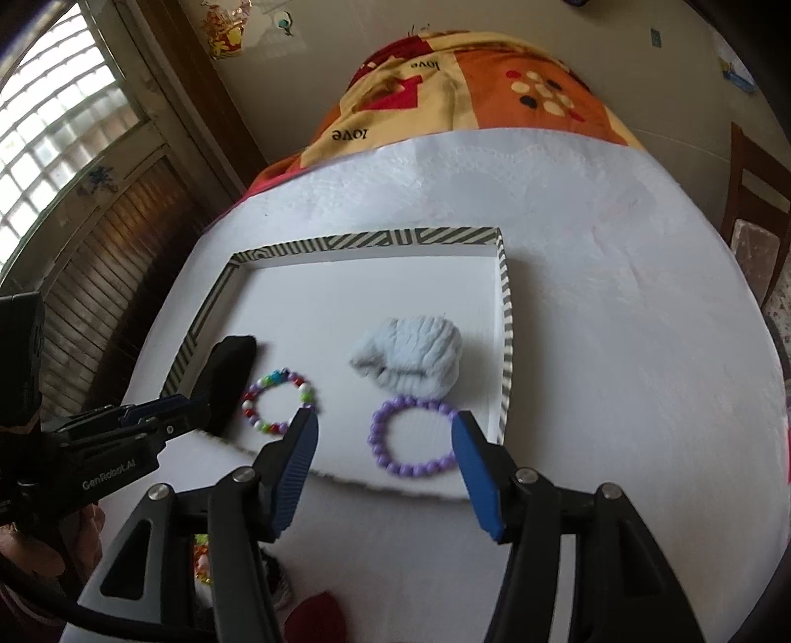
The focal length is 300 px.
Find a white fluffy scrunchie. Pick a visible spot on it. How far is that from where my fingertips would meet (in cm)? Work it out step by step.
Where the fingertips would meet: pixel (384, 421), depth: about 12.9 cm
White fluffy scrunchie: pixel (413, 355), depth: about 19.9 cm
Ahead = object depth - fingertip depth = 19.9 - 12.9 = 7.0 cm
Right of the fingertips: about 2.0 cm
Down from the fingertips: about -2.5 cm
Total distance = sqrt(ahead^2 + right^2 + down^2) = sqrt(7.0^2 + 2.0^2 + (-2.5)^2) = 7.7 cm
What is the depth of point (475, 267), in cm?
27.8
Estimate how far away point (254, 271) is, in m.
0.378
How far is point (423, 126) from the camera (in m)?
0.326
